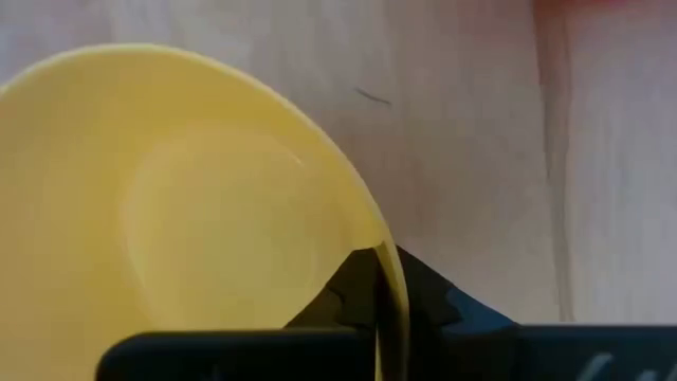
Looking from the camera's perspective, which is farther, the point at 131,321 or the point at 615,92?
the point at 131,321

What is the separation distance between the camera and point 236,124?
0.373 feet

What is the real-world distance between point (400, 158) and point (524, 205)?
45 mm

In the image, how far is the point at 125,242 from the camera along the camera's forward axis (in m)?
0.128

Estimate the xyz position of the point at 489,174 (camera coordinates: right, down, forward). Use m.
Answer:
(0.050, -0.007, 0.115)

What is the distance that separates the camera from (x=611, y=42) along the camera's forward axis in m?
0.105

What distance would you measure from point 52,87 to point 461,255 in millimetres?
138

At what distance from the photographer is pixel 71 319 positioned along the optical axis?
121mm

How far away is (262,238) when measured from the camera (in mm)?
123

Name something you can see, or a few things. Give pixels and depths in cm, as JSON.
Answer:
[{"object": "yellow mini bowl", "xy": [159, 221], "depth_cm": 12.6}]

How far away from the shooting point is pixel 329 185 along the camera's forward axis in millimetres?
116

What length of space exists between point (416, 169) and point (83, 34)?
122mm

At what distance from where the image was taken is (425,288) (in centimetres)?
7.3

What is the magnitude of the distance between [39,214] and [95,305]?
3.8cm

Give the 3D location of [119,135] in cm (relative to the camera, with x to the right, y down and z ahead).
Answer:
(-7.4, -1.9, 11.3)

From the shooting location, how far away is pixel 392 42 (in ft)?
0.358
